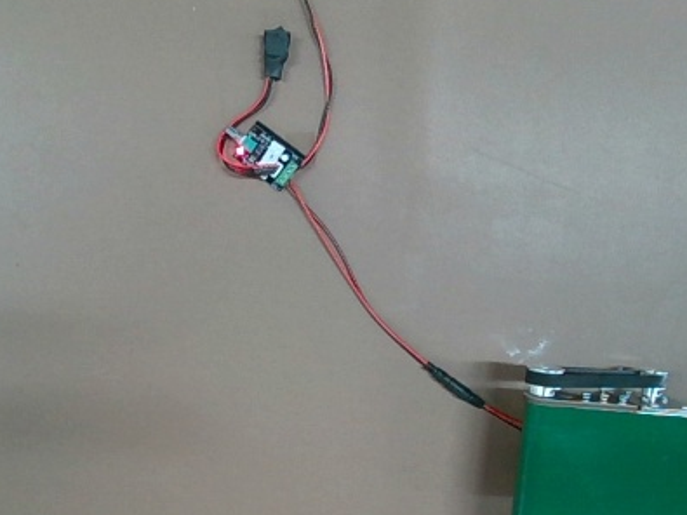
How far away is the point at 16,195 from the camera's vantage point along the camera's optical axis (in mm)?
536

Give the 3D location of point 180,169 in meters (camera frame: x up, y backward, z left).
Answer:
(0.072, -0.550, 0.135)

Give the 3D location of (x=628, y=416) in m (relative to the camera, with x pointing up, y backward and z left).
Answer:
(-0.122, -0.527, -0.215)

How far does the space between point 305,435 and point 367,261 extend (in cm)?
15.8

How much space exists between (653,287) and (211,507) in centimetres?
42.0

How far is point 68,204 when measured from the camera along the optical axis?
54.1 centimetres

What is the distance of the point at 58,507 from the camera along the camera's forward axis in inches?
21.60

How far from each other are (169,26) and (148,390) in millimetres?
299

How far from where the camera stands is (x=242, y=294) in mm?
559

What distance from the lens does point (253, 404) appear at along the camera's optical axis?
56.4 cm

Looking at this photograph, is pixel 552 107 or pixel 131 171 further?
pixel 552 107

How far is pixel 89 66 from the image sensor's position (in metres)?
0.538

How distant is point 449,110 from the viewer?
0.572m

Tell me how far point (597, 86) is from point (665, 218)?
12.3 cm

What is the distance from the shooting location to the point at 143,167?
546mm

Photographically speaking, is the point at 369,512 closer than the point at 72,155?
No

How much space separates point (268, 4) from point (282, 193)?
150 mm

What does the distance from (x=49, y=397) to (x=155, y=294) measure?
128 mm

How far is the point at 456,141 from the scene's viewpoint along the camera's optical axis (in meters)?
0.574

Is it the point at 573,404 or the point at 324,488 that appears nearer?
the point at 573,404

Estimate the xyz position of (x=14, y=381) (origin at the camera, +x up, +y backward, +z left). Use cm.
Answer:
(-10.5, -54.1, 28.0)
